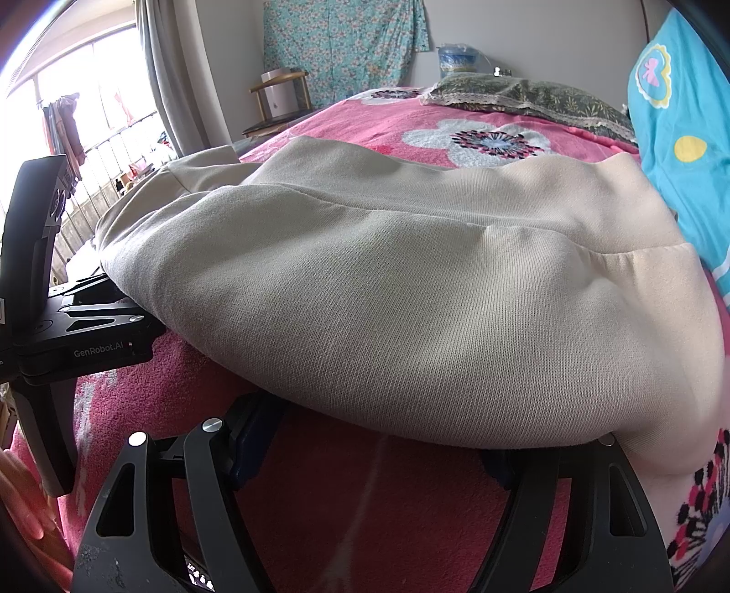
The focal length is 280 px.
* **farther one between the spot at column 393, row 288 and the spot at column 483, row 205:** The spot at column 483, row 205.
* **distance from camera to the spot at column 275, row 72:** 149.5 cm.
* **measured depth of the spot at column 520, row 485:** 5.3 cm.
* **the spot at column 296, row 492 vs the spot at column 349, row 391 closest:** The spot at column 349, row 391.
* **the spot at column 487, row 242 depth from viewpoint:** 8.8 cm.
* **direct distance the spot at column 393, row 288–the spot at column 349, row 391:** 2.9 cm.
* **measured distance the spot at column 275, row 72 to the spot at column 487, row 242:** 233.4 cm.
